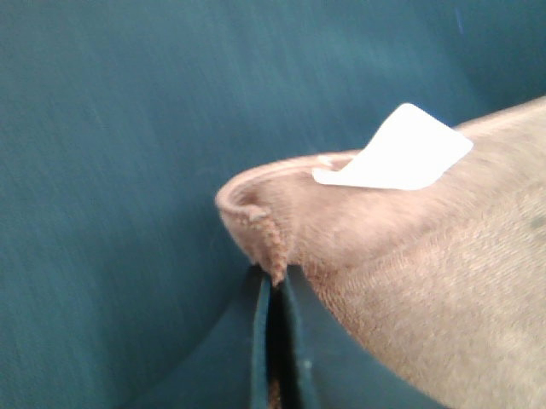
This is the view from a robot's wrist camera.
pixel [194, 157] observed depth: 27.1 centimeters
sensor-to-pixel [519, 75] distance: 31.4 centimeters
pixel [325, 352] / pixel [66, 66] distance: 29.0 centimeters
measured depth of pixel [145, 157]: 27.0 centimeters
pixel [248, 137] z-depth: 28.0 centimeters
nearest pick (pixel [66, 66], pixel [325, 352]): pixel [325, 352]
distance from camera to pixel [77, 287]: 23.4 centimeters
